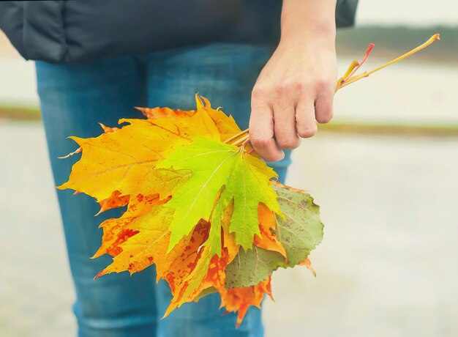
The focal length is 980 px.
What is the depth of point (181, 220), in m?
0.86
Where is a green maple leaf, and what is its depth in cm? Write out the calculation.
Pixel: (219, 190)
Edge pixels: (160, 162), (279, 213)
Apparent span = √((279 − 160)² + (213 − 162)²) = 129 px
Actual span ≈ 11.6 cm
Distance = focal length × actual span / apparent span = 980 × 11.6 / 129 = 88.1 cm
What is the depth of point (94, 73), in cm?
105.2
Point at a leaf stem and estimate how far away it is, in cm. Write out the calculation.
Pixel: (346, 80)
Edge pixels: (224, 142), (438, 34)
Apparent span = √((438 − 224)² + (142 − 34)²) = 240 px
Actual span ≈ 21.8 cm
Distance = focal length × actual span / apparent span = 980 × 21.8 / 240 = 89.0 cm
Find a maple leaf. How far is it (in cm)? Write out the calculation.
Pixel: (135, 157)
Edge pixels: (58, 187), (214, 125)
Apparent span = √((214 − 58)² + (187 − 125)²) = 168 px
Actual span ≈ 15.4 cm
Distance = focal length × actual span / apparent span = 980 × 15.4 / 168 = 89.8 cm
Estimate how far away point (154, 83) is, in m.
1.01
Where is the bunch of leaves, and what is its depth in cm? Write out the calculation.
Pixel: (196, 204)
Edge pixels: (73, 139), (313, 271)
Apparent span = √((313 − 73)² + (271 − 139)²) = 274 px
Actual span ≈ 25.1 cm
Distance = focal length × actual span / apparent span = 980 × 25.1 / 274 = 89.8 cm
